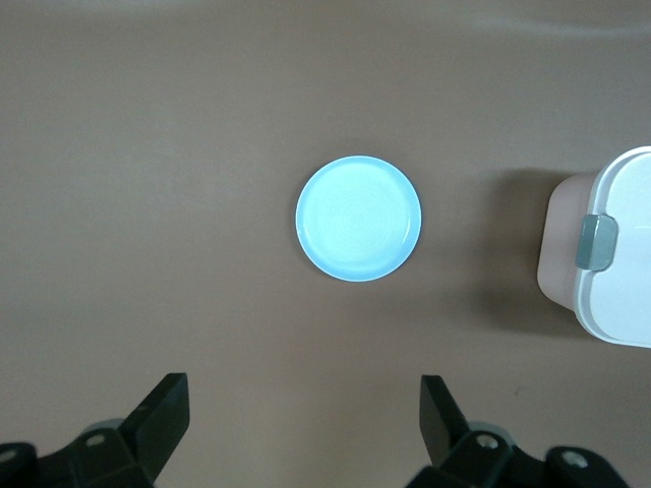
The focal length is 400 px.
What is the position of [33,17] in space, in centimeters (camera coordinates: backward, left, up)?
(-56.0, 42.2, 32.9)

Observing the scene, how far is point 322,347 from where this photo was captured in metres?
0.620

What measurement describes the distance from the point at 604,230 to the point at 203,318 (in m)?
0.553

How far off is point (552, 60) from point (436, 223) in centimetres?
29.7

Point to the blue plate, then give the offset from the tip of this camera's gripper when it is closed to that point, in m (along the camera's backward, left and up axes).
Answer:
[358,218], offset (-0.431, -0.055, 0.108)

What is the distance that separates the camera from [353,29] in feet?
1.880

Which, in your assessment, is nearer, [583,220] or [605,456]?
[583,220]

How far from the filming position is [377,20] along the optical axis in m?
0.573

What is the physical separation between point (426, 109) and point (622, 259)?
1.062 feet

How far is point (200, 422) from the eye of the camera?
628 millimetres

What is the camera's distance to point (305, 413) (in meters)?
0.631

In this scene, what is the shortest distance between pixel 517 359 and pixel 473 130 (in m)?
0.369

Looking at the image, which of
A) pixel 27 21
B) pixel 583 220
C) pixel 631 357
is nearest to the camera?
pixel 583 220

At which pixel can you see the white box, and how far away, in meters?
(610,254), 0.457 meters

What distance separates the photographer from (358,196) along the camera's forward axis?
0.592m

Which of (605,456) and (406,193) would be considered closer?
(406,193)

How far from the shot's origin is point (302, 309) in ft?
2.012

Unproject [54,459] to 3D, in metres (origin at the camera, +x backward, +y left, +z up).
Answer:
(-0.106, 0.074, -0.057)

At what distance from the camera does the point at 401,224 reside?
1.956ft
